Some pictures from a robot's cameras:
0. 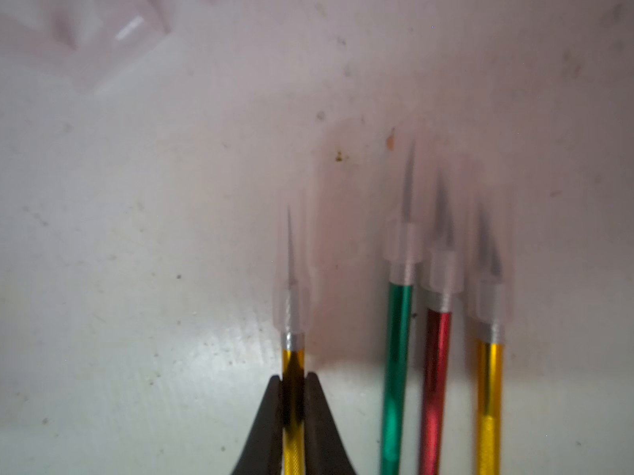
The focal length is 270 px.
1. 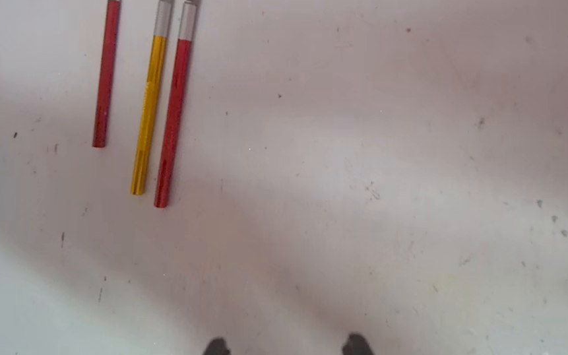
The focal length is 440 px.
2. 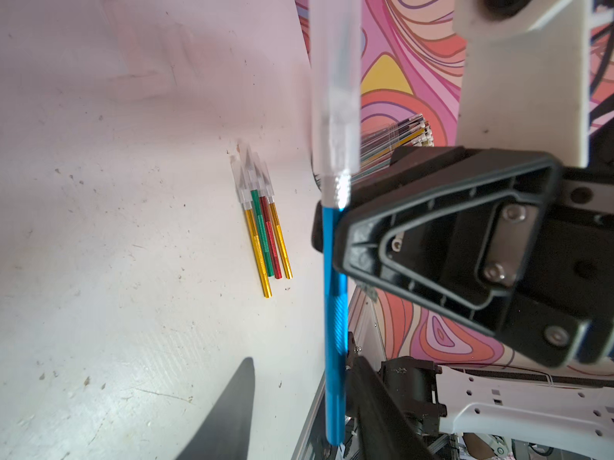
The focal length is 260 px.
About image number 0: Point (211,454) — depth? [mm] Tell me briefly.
Approximately 127 mm.

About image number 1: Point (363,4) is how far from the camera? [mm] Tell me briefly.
Depth: 197 mm.

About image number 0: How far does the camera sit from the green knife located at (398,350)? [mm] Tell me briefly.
Roughly 101 mm from the viewpoint.

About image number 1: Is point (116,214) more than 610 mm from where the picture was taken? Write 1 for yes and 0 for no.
0

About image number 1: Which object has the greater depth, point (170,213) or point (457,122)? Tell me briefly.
My answer is point (170,213).

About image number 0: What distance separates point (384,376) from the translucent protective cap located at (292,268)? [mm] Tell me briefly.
56 mm or so.

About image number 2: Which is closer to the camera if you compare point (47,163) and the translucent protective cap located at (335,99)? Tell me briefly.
The translucent protective cap located at (335,99) is nearer.

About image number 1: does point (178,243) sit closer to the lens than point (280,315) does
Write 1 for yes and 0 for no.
0

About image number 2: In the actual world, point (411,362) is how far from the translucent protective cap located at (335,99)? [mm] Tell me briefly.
roughly 393 mm

